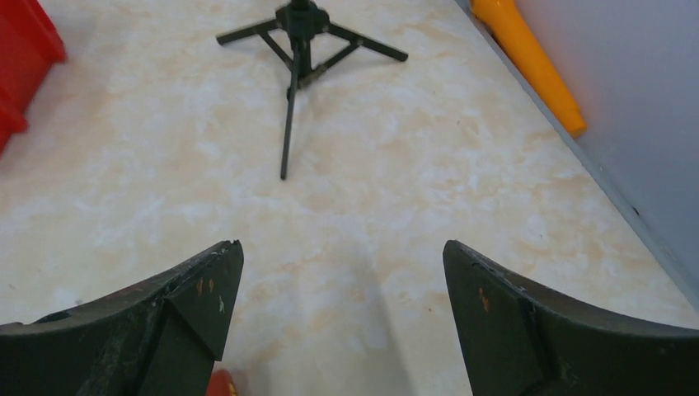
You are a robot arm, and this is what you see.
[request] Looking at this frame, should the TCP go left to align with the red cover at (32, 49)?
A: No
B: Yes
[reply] B
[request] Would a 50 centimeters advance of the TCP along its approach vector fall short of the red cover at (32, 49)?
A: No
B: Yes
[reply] A
